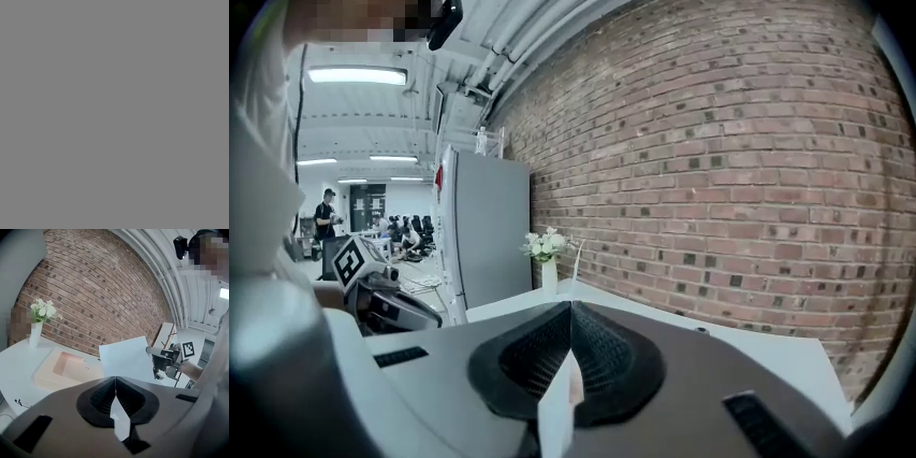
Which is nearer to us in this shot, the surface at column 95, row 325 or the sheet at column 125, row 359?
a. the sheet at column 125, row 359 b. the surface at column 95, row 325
a
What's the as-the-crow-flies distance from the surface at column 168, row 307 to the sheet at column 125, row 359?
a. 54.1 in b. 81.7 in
b
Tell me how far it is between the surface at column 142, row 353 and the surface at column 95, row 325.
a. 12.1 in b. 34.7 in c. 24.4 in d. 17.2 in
c
